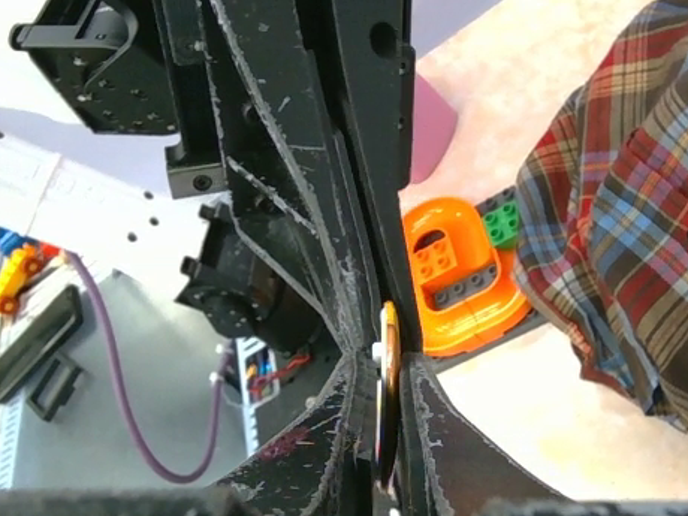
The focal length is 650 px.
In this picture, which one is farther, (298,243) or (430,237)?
(430,237)

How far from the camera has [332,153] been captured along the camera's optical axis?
15.3cm

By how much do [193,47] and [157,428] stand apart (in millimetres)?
548

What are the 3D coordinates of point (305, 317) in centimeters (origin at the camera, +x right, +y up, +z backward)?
(-3.1, -5.1, -55.9)

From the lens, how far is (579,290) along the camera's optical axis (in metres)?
0.409

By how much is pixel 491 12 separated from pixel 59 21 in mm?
493

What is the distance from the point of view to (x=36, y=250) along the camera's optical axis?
997 mm

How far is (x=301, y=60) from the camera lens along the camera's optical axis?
15.3cm

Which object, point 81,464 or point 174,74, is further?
point 81,464

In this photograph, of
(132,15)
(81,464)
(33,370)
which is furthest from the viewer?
(33,370)

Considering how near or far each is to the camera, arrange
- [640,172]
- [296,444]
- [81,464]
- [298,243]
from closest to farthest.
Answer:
[296,444] → [298,243] → [640,172] → [81,464]

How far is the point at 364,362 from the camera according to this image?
132mm

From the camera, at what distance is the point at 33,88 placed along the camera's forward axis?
1.029 feet

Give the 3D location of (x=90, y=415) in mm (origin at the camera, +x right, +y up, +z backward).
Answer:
(-275, -172, -730)

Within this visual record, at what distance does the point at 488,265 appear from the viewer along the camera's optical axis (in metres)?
0.499

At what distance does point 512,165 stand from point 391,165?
1.390 feet

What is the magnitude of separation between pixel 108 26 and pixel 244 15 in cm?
15.2

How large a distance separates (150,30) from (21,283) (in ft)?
2.688

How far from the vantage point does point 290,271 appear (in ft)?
0.617

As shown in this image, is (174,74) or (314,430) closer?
(314,430)

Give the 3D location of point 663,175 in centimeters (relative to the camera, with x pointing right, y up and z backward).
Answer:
(16.1, 4.2, -31.3)

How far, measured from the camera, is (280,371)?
584 mm

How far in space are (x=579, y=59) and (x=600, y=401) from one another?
1.044 ft
